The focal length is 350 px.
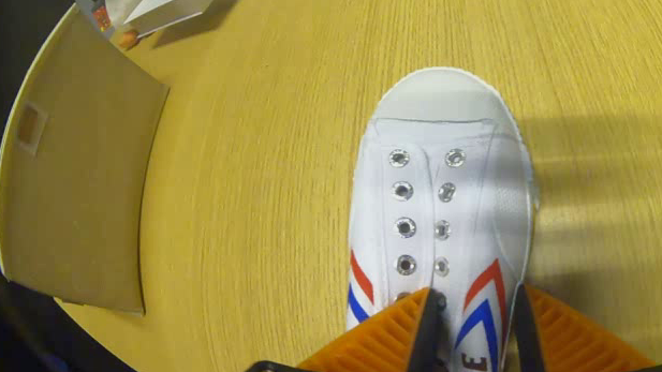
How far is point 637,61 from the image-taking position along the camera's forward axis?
0.496 ft

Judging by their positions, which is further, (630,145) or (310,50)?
(310,50)

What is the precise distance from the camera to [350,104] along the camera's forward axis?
0.247 m

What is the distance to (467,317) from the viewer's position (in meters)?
0.123

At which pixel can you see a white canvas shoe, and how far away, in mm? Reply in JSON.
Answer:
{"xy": [437, 197], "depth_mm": 144}

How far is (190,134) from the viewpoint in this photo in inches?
13.05

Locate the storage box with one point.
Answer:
(75, 176)

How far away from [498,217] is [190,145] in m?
0.291

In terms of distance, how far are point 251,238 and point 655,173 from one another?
27.0 centimetres

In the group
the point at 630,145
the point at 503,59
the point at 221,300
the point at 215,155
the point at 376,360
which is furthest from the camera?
the point at 215,155

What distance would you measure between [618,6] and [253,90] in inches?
12.46

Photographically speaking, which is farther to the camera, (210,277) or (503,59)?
(210,277)

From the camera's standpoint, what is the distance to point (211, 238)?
27.5cm

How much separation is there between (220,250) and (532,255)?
222 mm

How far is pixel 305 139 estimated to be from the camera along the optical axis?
256 mm

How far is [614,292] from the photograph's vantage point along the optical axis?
0.133m

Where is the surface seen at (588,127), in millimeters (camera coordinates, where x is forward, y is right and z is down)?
(161, 147, -39)

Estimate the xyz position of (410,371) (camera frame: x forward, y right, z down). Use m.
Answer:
(0.090, 0.017, 0.063)

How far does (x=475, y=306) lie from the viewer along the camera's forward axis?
0.123m
